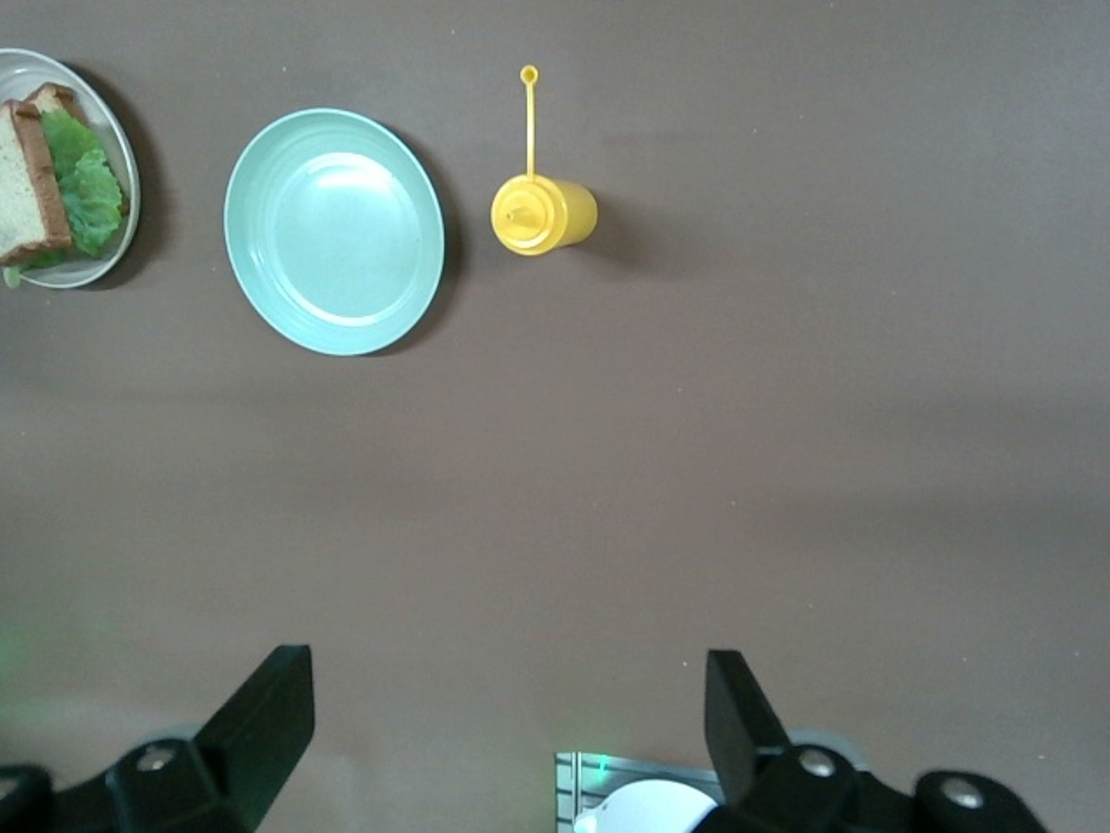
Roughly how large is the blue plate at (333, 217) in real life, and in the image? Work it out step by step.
Real span ≈ 19.8 cm
Edges: (333, 110), (333, 354)
Span in pixels = 354 - 110 = 244 px
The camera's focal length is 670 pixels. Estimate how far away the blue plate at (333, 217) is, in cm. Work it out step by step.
Distance from the camera = focal length · real span / span in pixels = 670 · 19.8 / 244 = 54.4 cm
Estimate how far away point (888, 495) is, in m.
0.548
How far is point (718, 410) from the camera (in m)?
0.556
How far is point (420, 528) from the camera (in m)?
0.647
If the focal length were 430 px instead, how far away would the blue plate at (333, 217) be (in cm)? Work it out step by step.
Distance from the camera = focal length · real span / span in pixels = 430 · 19.8 / 244 = 34.9 cm
